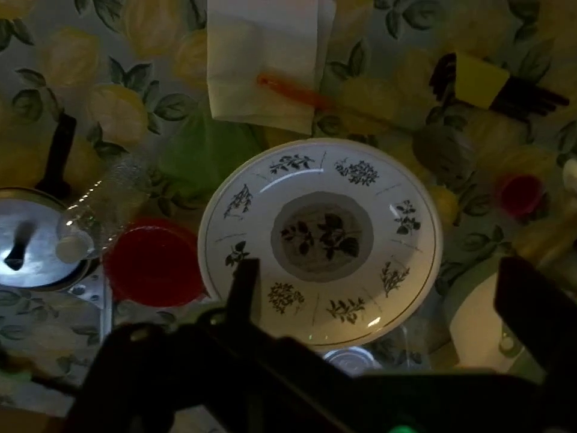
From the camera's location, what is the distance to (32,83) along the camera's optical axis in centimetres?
57.0

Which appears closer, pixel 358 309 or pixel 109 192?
pixel 109 192

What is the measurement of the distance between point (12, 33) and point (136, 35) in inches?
5.93

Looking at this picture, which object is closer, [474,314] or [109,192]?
[109,192]

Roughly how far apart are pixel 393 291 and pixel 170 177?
35.8 centimetres

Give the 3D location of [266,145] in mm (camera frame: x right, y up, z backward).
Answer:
(-29, 95, -593)

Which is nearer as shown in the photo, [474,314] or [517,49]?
[517,49]

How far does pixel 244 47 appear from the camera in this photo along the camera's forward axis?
0.533 metres

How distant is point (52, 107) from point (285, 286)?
0.401 m

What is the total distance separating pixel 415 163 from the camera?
598 millimetres

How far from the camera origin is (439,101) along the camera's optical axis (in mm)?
553

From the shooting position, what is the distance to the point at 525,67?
0.541 meters

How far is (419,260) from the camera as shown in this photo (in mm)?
604

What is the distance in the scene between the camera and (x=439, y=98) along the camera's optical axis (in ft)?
1.796

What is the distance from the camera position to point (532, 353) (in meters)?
0.135

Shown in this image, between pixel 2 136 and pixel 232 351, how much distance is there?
63.7 cm

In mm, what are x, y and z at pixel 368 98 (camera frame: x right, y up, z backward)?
(102, 150, -562)
